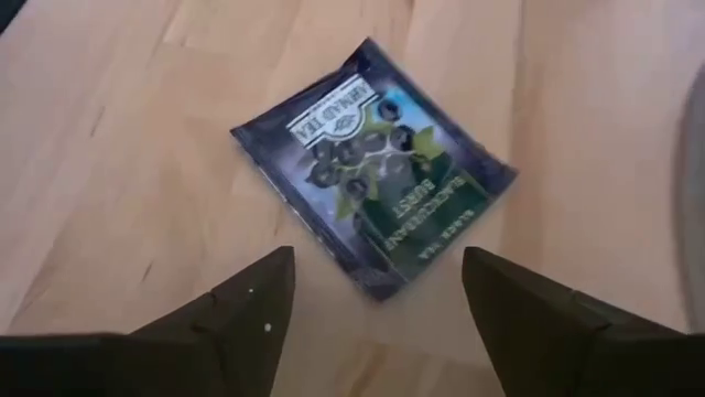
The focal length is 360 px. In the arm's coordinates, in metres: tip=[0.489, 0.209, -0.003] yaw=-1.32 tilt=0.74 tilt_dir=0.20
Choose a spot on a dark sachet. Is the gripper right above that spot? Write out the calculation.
Dark sachet: pixel (370, 210)
Where the gripper would land: (382, 263)
Offset right in the picture ~ -0.004 m
Offset up in the picture ~ 0.017 m
Picture right, in the arm's axes = (cos(yaw), sin(yaw)) = (cos(-1.32), sin(-1.32)) = (0.248, -0.969)
Picture up, in the arm's axes = (-sin(yaw), cos(yaw)) = (0.969, 0.248)
Move = offset right * picture right + offset up * picture up = -0.004 * (0.248, -0.969) + 0.017 * (0.969, 0.248) = (0.015, 0.008) m
Goal = tip + move = (0.489, 0.209) + (0.015, 0.008) = (0.504, 0.217) m
Distance to move = sqrt(0.015**2 + 0.008**2) = 0.017 m
Lined up (within 0.02 m)? 0.017 < 0.02, so yes
